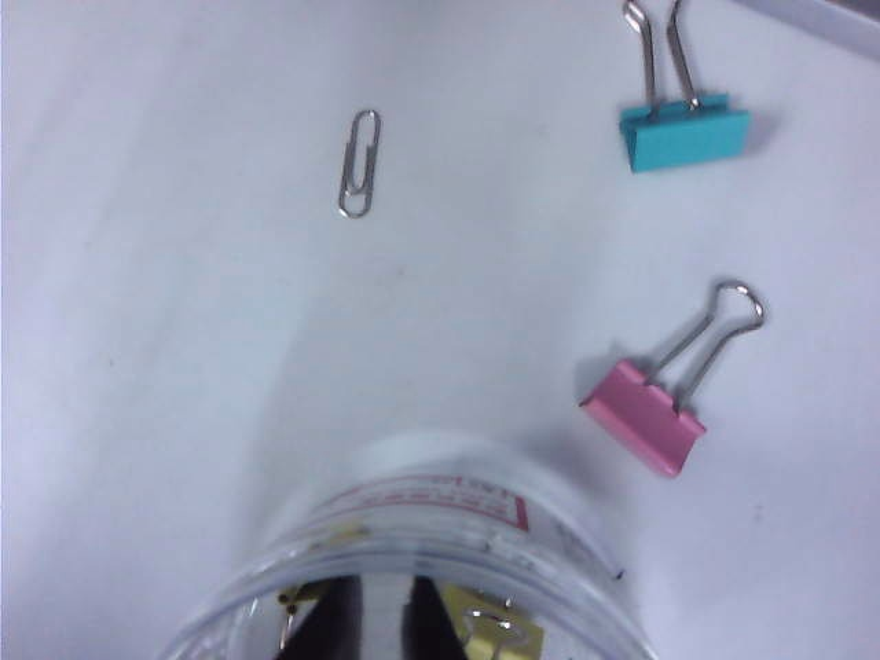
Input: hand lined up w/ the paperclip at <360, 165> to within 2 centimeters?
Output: No.
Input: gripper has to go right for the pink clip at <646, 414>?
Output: Yes.
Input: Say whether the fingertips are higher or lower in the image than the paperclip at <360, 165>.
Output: Lower.
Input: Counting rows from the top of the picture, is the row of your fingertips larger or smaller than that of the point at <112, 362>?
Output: Larger.
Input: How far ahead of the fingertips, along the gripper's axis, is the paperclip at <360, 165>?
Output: Approx. 98 millimeters.
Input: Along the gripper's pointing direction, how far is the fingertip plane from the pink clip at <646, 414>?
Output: Approx. 54 millimeters.
